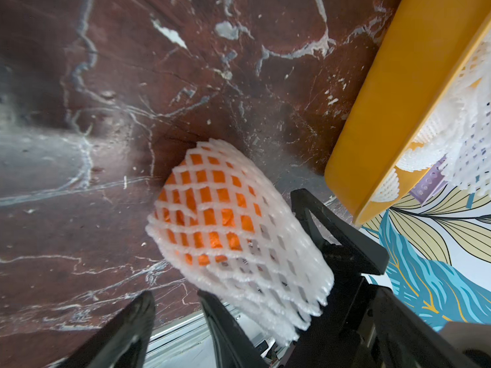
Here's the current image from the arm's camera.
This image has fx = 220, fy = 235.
How far in the gripper's pointing direction does the yellow tray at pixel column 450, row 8 lie beyond the fingertips?
Roughly 4 inches.
Which way and how far, horizontally and vertically, to line the fingers up with the yellow tray?
Right by 5 inches; up by 4 inches.
